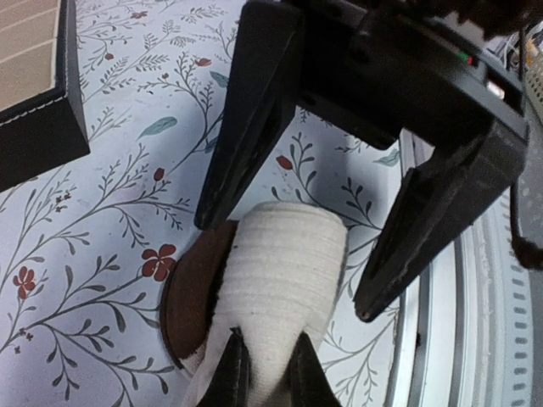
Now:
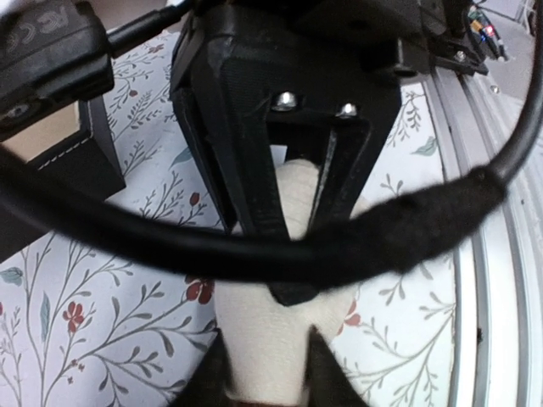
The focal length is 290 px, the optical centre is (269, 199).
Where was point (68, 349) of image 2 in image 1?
[16, 317]
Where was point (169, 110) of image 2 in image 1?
[143, 80]
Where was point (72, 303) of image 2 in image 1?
[24, 268]
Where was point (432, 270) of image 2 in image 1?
hidden
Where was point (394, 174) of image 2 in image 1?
[355, 178]
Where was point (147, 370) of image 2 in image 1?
[97, 344]
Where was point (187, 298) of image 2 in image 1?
[143, 274]
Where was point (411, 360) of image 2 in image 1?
[353, 356]
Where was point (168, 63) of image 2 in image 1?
[150, 31]
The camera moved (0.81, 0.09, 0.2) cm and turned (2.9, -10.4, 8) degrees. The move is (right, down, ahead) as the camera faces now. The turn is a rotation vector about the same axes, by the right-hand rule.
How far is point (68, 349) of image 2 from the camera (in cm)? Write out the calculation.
Same point in image 1: (16, 317)
Lens distortion: too large to triangulate
Depth by eye ≈ 10.7 cm
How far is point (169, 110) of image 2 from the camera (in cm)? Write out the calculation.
Same point in image 1: (143, 80)
Lens distortion: too large to triangulate
Depth by eye ≈ 19.5 cm
